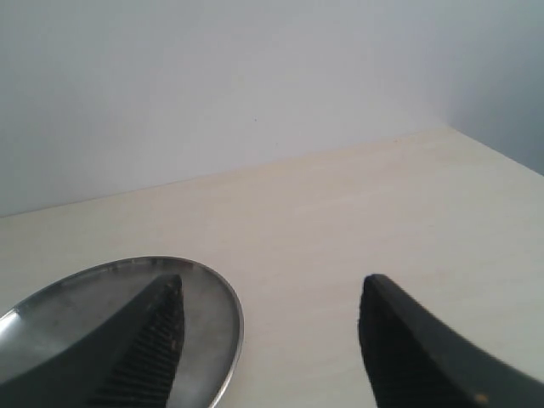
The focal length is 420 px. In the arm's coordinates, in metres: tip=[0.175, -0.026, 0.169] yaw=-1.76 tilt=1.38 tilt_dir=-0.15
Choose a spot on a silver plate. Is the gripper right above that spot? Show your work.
Silver plate: pixel (216, 327)
Where the gripper would land: below the picture
Offset right in the picture ~ -0.082 m
Offset up in the picture ~ 0.181 m
Picture right, in the arm's axes = (cos(yaw), sin(yaw)) = (cos(-1.76), sin(-1.76)) = (-0.188, -0.982)
Picture up, in the arm's axes = (-sin(yaw), cos(yaw)) = (0.982, -0.188)
Move = offset right * picture right + offset up * picture up = -0.082 * (-0.188, -0.982) + 0.181 * (0.982, -0.188) = (0.193, 0.046) m
Target = tip + move = (0.175, -0.026) + (0.193, 0.046) = (0.368, 0.020) m
Length of the move = sqrt(0.193**2 + 0.046**2) = 0.198 m
Lined up (within 0.02 m)? 0.198 >= 0.02, so no
